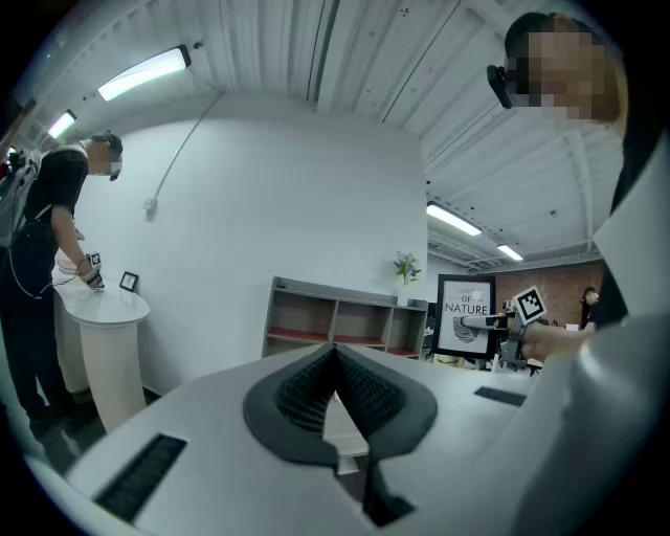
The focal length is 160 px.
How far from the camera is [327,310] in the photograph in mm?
862

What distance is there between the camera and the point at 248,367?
2.87 inches

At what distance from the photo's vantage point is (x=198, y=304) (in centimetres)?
70.4

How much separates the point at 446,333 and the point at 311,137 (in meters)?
1.38

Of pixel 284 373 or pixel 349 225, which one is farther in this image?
pixel 349 225

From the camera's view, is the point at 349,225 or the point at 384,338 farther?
the point at 349,225

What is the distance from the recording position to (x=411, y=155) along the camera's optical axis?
3.934 ft

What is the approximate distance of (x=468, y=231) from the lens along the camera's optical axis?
6.812ft

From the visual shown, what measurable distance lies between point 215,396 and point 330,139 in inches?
55.34

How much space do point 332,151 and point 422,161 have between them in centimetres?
89.7

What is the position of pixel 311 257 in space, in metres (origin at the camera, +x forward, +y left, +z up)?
(0.875, 0.130, 0.062)

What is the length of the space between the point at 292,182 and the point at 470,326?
1.08 metres

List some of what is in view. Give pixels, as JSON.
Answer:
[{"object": "shelf", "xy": [335, 320]}]

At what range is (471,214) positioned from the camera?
231.5 cm

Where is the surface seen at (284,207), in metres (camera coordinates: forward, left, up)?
(0.871, 0.296, 0.354)

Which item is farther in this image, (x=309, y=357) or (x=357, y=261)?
(x=357, y=261)

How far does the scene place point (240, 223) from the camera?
807mm

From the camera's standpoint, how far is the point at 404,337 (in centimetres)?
96.4
